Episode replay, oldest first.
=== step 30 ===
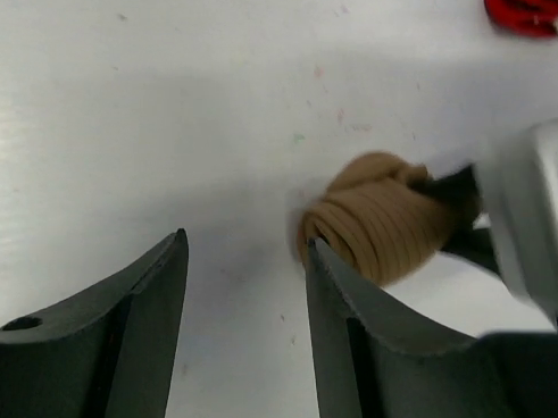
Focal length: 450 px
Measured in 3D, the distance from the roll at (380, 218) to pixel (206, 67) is 0.11 m.
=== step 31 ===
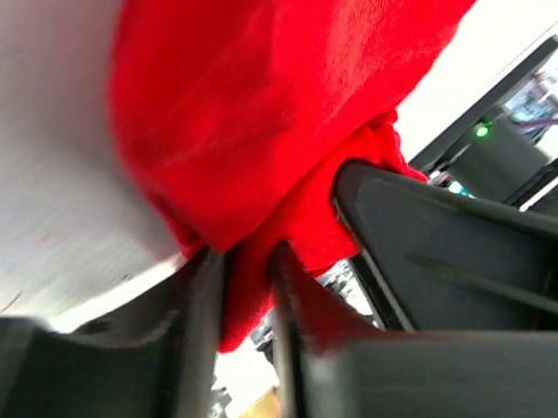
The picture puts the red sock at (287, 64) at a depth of 0.09 m.
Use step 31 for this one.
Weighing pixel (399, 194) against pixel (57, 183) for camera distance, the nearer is pixel (57, 183).
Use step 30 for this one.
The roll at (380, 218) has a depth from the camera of 0.21 m.
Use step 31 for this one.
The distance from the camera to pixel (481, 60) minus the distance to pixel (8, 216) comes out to 0.18 m.
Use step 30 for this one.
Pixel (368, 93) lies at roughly 0.26 m from the camera.
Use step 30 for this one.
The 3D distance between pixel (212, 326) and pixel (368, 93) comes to 0.16 m.
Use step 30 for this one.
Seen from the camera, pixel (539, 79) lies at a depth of 0.34 m.
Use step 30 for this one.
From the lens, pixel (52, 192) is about 0.18 m away.
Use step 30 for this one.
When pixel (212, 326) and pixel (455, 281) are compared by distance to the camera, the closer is pixel (212, 326).
